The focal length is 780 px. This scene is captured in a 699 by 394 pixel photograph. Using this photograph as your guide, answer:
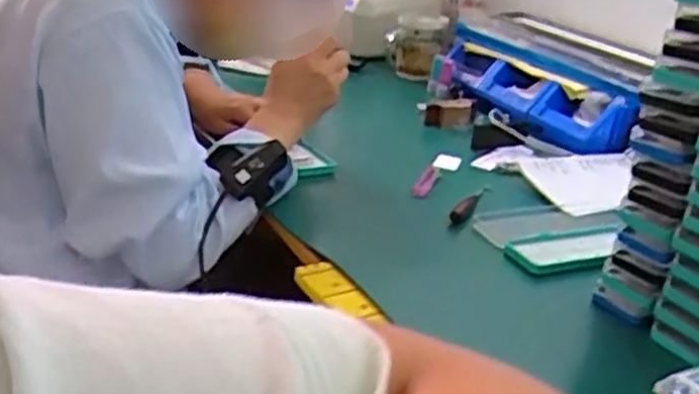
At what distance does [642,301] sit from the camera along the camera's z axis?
0.689m

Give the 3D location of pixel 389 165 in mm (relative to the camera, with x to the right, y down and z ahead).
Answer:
(84, -67, 1641)

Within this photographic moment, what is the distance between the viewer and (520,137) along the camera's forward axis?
1123mm

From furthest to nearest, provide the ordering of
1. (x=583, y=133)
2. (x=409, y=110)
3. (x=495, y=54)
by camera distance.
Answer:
(x=409, y=110)
(x=495, y=54)
(x=583, y=133)

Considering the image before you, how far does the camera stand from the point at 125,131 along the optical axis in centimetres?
80.9

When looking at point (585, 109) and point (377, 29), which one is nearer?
point (585, 109)

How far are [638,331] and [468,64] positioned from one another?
2.578 feet

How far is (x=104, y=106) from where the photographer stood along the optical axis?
30.44 inches

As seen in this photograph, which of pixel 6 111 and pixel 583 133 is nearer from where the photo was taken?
pixel 6 111

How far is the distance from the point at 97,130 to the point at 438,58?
0.754 meters

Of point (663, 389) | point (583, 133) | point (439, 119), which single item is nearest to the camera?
point (663, 389)

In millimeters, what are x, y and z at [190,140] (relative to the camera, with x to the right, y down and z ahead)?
(-176, -62, 860)

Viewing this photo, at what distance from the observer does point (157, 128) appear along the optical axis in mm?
831

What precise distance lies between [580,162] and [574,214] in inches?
5.91

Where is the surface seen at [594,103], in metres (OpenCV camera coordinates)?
(0.352, -0.134, 1.126)

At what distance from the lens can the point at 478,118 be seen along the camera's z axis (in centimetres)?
115.8

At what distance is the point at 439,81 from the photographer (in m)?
1.394

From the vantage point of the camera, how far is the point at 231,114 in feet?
3.598

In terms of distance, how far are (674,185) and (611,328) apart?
0.487 ft

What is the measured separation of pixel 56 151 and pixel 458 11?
36.11 inches

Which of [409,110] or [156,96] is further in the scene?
[409,110]

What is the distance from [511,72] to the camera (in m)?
1.291

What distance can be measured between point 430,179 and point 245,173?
0.256 meters
